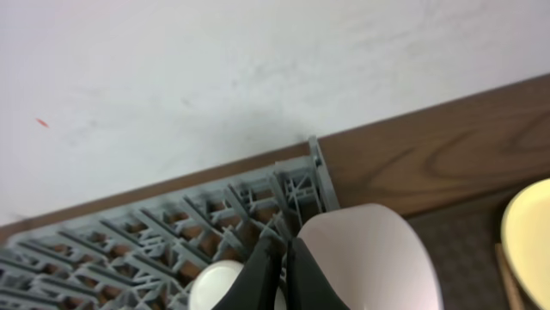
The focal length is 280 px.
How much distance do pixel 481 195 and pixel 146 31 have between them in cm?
42.1

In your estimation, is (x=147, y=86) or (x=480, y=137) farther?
(x=480, y=137)

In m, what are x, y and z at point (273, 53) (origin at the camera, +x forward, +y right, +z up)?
(0.324, -0.004, 0.118)

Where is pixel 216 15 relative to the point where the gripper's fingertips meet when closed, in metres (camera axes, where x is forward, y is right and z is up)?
(0.188, -0.061, 0.176)

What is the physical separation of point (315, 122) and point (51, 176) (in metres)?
0.40

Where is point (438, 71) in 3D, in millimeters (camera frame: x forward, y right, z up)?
(383, 223, 115)

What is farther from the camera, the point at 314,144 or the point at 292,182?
the point at 292,182

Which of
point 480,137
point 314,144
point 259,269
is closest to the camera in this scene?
point 259,269

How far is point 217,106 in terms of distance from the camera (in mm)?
365

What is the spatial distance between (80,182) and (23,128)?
112 millimetres

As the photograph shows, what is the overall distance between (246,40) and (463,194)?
1.039ft

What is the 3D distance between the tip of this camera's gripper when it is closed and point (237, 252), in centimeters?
23.3

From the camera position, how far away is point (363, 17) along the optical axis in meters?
0.31

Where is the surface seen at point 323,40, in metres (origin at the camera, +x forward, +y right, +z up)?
(0.323, 0.054, 0.132)

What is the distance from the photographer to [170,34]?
0.29 m

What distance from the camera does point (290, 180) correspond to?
38.3 cm

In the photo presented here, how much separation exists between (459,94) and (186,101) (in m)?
0.40

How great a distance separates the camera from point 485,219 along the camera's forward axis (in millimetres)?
314

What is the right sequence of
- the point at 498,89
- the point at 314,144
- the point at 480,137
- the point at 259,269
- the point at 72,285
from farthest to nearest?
the point at 498,89 → the point at 480,137 → the point at 72,285 → the point at 314,144 → the point at 259,269

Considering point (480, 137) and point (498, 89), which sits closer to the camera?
point (480, 137)

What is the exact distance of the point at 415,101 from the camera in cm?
41.8

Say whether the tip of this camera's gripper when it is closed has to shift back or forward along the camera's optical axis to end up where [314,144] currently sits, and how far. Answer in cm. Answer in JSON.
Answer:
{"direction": "forward", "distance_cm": 21.4}

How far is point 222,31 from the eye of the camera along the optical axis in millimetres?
296

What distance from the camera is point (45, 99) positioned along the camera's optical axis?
318 millimetres

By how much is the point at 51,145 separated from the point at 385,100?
464 millimetres

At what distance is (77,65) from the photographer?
0.30 meters

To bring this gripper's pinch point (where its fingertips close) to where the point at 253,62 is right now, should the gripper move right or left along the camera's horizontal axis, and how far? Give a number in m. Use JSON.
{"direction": "left", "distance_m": 0.026}
